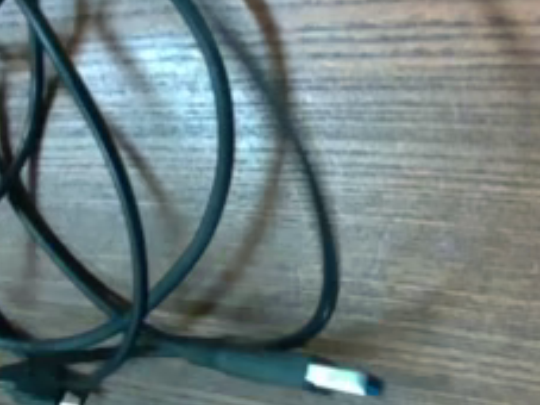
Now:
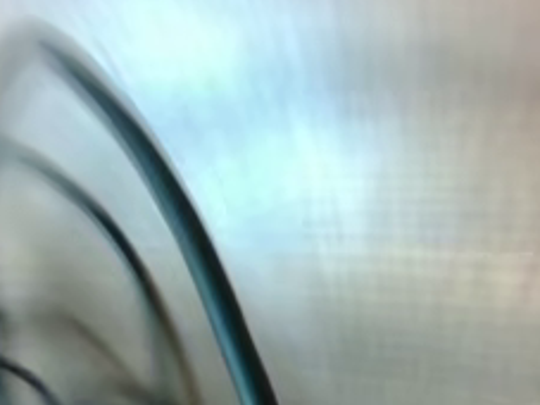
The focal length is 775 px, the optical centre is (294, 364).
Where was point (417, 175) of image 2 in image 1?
out of view
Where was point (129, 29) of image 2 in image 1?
out of view
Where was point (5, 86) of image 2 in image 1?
out of view
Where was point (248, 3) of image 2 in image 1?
out of view
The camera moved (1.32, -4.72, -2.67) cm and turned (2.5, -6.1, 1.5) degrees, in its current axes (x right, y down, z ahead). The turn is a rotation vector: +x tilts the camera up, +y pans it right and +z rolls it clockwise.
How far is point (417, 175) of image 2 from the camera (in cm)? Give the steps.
In image 1: out of view, so can't triangulate
Depth ≈ 18.4 cm
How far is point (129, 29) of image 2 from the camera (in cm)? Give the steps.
In image 1: out of view, so can't triangulate
Depth ≈ 22.2 cm
